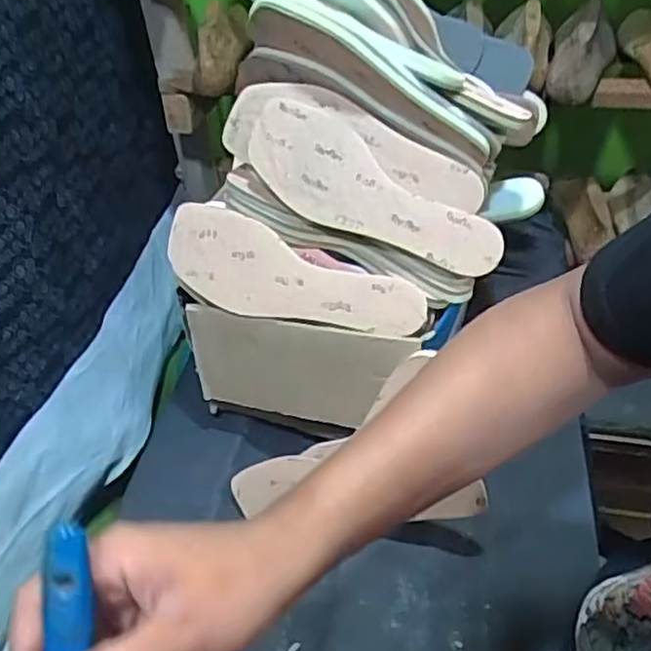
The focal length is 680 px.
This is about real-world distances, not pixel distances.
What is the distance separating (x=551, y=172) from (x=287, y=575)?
39.75 inches

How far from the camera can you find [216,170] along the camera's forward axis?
1.07 metres

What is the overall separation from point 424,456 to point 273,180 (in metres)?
0.33

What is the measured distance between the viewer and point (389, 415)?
389 millimetres

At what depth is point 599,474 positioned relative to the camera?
3.998 feet

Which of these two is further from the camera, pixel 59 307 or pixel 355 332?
pixel 59 307

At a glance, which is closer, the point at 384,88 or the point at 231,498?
the point at 384,88

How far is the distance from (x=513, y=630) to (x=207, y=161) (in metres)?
0.79

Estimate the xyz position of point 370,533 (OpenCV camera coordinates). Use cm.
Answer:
(2.5, 11.3, 36.3)

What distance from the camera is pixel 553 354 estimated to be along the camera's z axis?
404 mm

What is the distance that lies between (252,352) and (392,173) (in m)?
0.21

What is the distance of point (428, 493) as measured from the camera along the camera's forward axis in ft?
1.26

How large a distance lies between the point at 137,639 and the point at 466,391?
0.711 feet

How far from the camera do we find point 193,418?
0.75m

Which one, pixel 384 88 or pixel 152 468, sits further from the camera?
pixel 152 468

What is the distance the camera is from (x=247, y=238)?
2.062 ft

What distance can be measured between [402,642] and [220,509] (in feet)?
0.76

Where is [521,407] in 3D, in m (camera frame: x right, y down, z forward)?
(0.116, 0.049, 0.404)

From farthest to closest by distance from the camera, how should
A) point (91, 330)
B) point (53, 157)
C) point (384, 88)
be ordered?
1. point (91, 330)
2. point (53, 157)
3. point (384, 88)

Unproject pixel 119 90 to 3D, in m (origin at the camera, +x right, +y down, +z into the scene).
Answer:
(-0.283, -0.322, 0.934)

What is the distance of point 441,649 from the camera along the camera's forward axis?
57.2cm

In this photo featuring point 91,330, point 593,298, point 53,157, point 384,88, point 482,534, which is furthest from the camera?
point 91,330

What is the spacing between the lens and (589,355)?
413 millimetres
